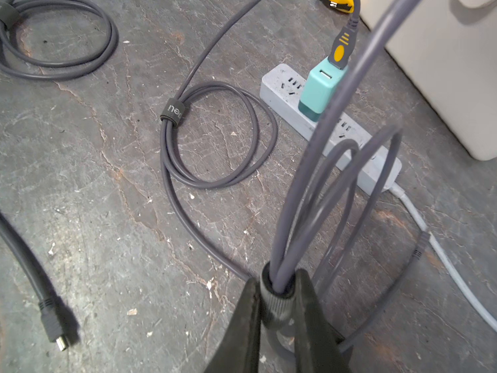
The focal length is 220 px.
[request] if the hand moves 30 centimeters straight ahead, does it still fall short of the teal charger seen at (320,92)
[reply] nope
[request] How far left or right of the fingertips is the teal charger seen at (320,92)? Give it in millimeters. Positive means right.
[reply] 42
